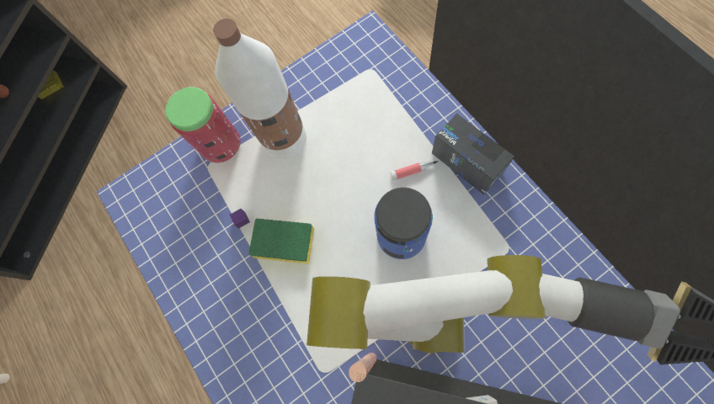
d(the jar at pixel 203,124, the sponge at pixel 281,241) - 231 mm.
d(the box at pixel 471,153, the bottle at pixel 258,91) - 353 mm.
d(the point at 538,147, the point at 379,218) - 638 mm.
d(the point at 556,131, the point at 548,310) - 592 mm.
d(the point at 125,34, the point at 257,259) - 1467 mm.
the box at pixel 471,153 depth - 714 mm.
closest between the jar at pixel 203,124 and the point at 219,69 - The point at 219,69.
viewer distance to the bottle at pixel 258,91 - 605 mm.
